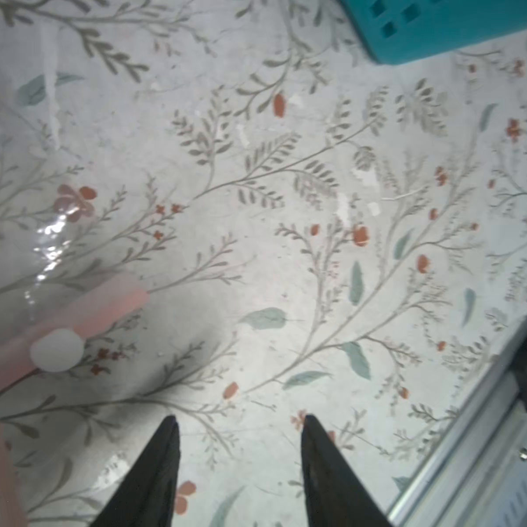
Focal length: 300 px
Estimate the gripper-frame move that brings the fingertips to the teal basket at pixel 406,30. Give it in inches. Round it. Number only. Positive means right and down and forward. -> (3, -5, 4)
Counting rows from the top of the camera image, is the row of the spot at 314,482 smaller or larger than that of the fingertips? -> larger
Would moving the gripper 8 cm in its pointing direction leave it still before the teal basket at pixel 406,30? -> yes
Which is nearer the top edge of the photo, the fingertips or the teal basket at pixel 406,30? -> the teal basket at pixel 406,30
